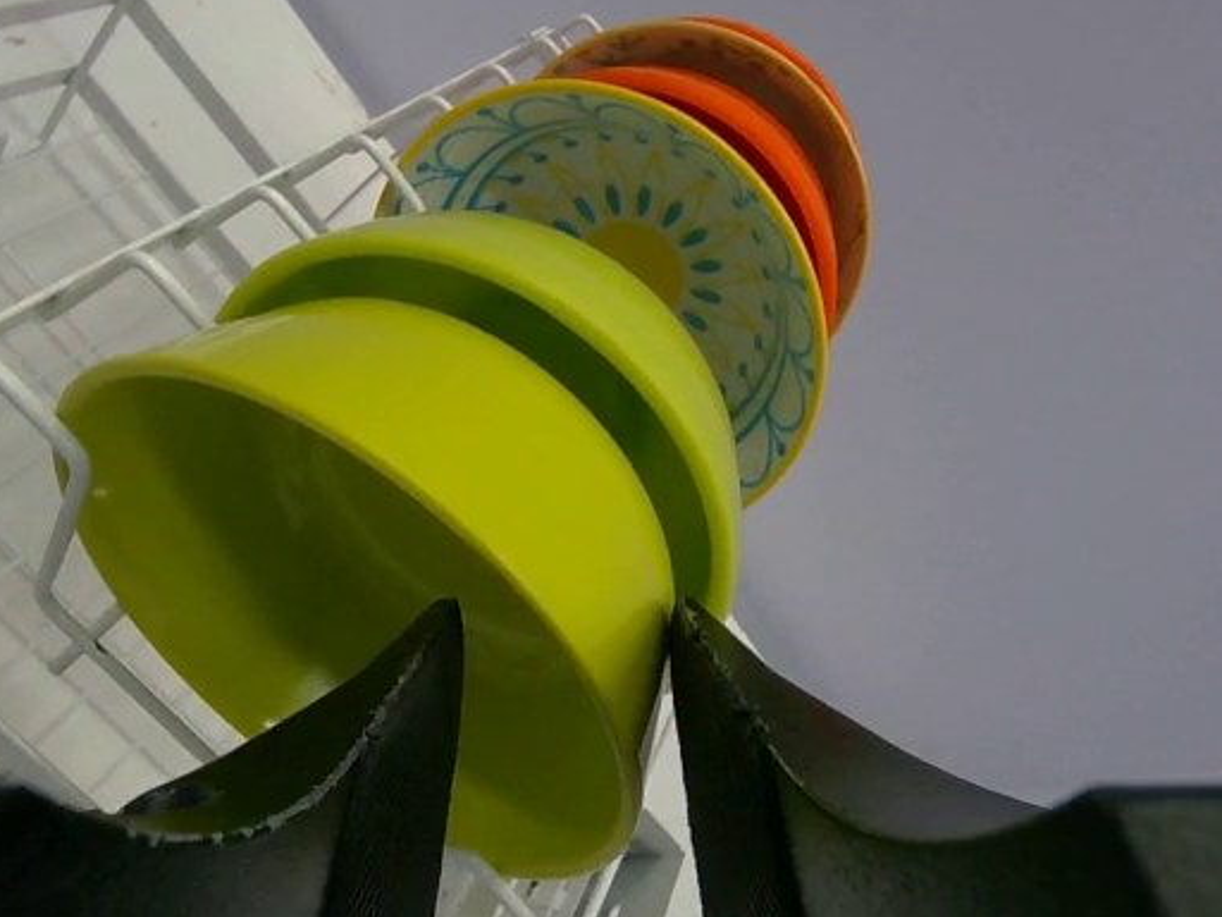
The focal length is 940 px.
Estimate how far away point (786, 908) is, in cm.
6.8
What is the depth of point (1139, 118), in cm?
49.1
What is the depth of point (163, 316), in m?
0.467
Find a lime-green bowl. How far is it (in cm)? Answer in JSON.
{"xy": [321, 466], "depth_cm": 18.8}
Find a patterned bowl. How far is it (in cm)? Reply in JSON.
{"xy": [600, 163], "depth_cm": 23.7}
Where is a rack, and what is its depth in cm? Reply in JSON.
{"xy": [1, 235], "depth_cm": 42.1}
